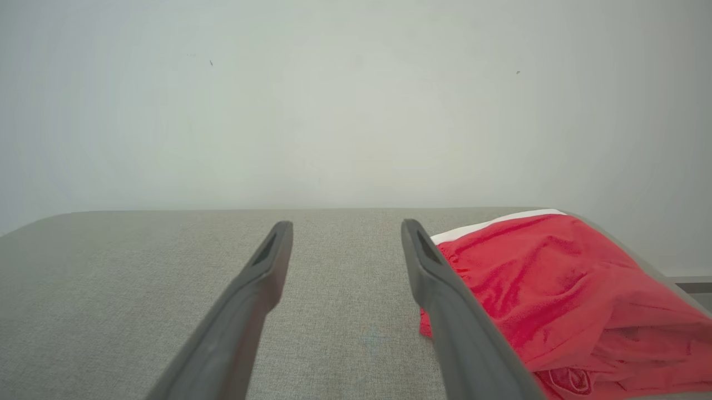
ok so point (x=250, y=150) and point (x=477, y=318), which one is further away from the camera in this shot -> point (x=250, y=150)
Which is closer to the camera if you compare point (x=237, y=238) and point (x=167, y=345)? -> point (x=167, y=345)
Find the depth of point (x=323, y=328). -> about 24.7cm
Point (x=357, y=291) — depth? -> about 28.4cm
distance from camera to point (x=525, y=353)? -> about 18.0cm
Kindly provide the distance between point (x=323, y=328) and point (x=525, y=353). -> about 16.0cm
